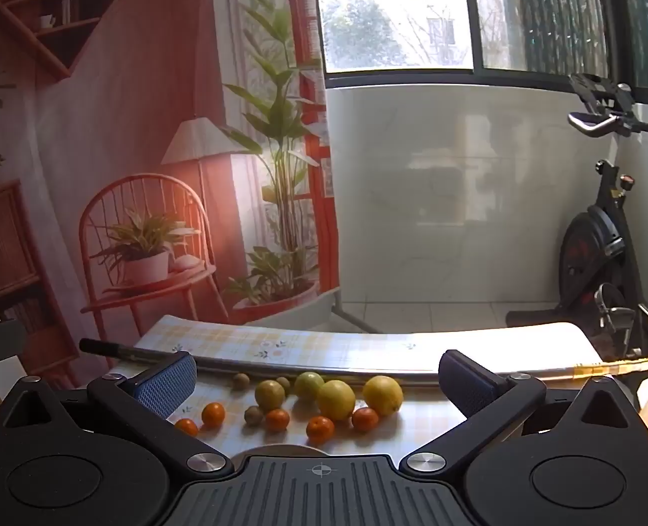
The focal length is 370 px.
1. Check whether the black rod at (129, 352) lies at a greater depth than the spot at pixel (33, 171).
no
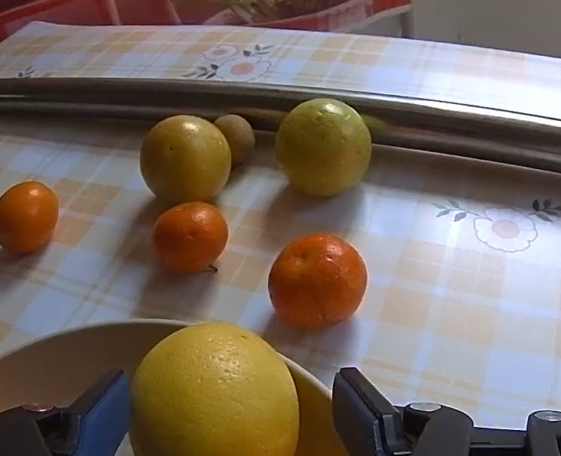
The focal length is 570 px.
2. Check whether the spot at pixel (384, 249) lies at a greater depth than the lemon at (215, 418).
yes
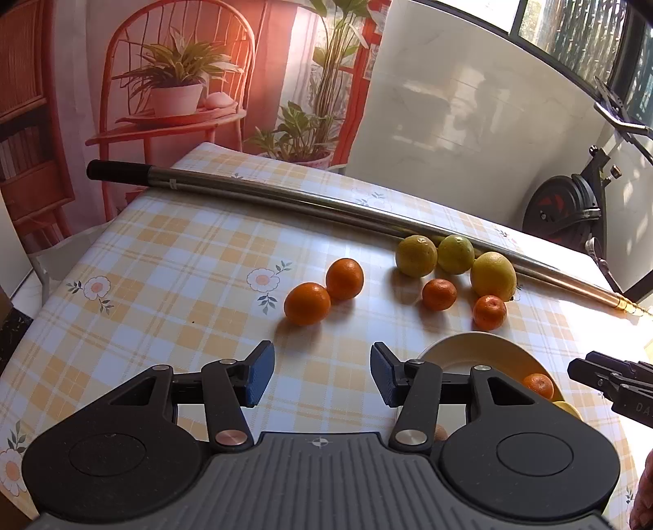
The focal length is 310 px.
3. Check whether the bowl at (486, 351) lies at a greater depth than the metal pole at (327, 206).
no
